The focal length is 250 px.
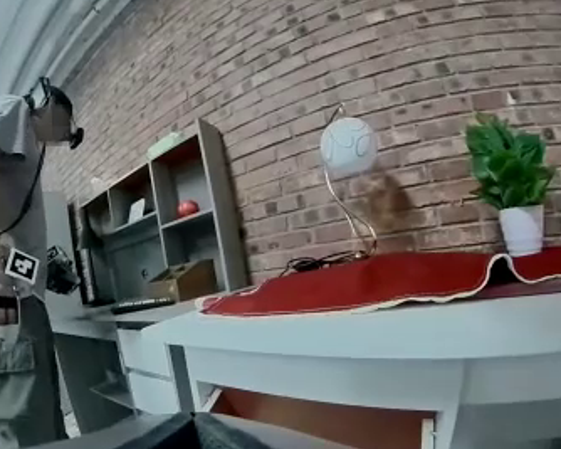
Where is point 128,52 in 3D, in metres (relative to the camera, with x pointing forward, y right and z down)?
(1.203, -0.770, -1.043)

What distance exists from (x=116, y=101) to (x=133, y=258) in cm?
91.9

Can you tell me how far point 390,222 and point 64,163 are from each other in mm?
2039

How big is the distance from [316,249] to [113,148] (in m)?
1.21

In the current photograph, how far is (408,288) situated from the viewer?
28.1 cm

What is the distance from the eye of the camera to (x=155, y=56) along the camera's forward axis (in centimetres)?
111.7

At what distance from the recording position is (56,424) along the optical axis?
1.044 feet

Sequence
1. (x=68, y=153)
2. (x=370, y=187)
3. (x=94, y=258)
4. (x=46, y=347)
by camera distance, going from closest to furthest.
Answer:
1. (x=46, y=347)
2. (x=370, y=187)
3. (x=94, y=258)
4. (x=68, y=153)

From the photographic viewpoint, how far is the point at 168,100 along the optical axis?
1.07 metres

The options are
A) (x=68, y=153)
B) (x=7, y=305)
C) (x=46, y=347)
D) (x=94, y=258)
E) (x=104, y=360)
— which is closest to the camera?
(x=7, y=305)

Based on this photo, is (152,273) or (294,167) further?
(152,273)

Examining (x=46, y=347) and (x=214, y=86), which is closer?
(x=46, y=347)

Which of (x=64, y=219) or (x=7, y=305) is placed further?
(x=64, y=219)

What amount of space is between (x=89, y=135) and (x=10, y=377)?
1542mm

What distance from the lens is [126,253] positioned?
44.14 inches

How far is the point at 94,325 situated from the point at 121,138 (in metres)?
1.03

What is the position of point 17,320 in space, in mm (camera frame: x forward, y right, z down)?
(269, -462, 153)

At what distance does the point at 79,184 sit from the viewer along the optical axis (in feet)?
4.44

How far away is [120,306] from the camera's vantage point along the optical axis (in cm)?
56.8

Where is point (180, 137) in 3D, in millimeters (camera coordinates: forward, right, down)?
(881, -343, -333)

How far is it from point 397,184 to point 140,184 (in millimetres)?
1017

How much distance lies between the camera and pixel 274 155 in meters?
0.89

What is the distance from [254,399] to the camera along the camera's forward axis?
0.31 meters
